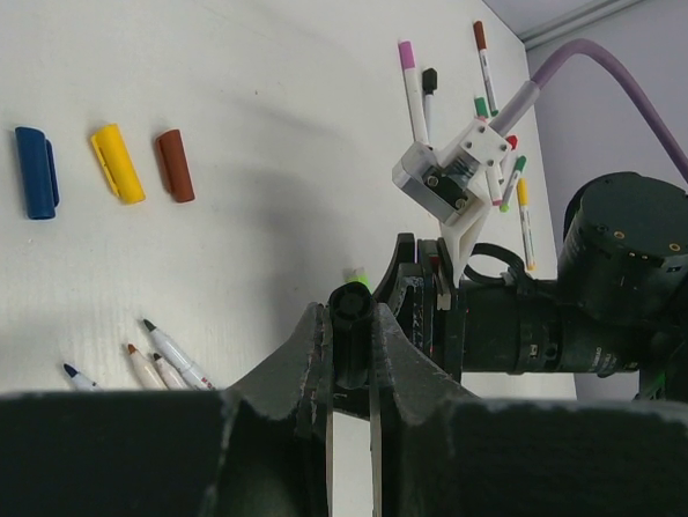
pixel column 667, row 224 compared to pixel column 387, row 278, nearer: pixel column 667, row 224
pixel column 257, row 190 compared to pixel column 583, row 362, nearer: pixel column 583, row 362
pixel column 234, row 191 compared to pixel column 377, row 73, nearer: pixel column 234, row 191
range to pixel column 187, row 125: 282 millimeters
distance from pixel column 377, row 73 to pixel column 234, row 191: 230 millimeters
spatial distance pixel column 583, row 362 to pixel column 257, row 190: 231 millimeters
